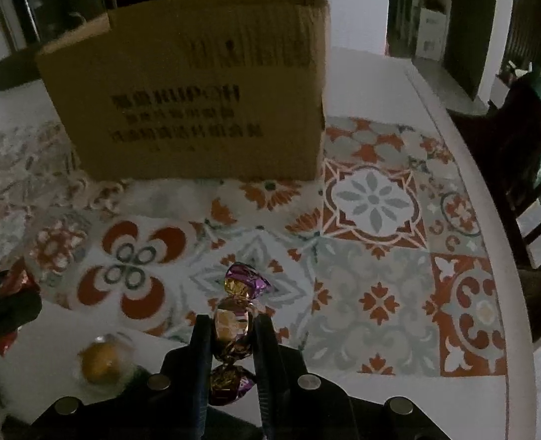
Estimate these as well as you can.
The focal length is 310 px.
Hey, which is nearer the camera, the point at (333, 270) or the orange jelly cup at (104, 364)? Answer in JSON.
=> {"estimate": "orange jelly cup at (104, 364)"}
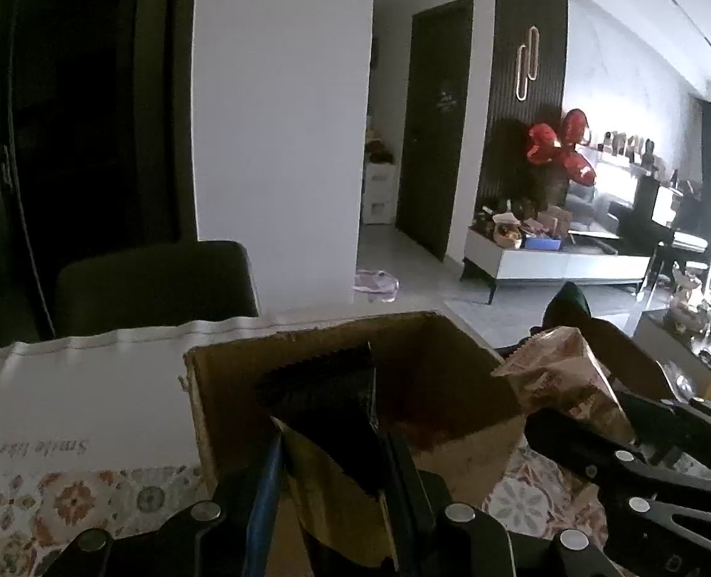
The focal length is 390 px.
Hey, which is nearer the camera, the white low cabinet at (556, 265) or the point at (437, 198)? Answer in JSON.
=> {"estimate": "white low cabinet at (556, 265)"}
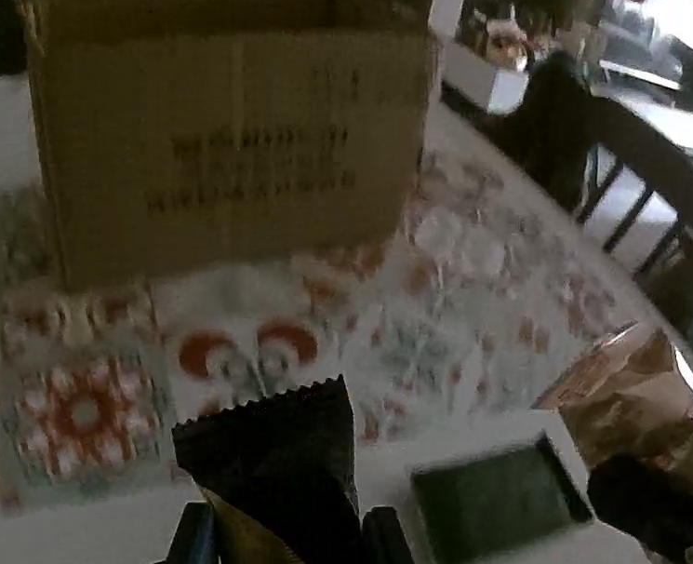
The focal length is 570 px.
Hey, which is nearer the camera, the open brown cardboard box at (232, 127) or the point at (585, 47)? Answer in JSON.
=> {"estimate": "open brown cardboard box at (232, 127)"}
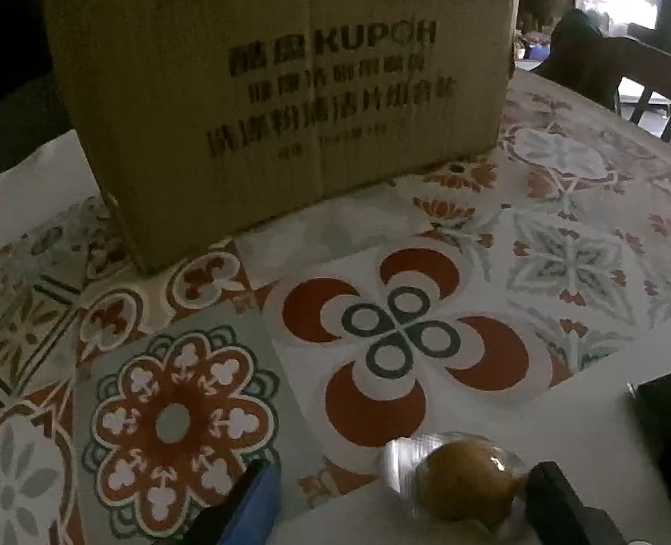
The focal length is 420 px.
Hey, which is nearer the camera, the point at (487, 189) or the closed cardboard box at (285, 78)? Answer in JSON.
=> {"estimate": "closed cardboard box at (285, 78)"}
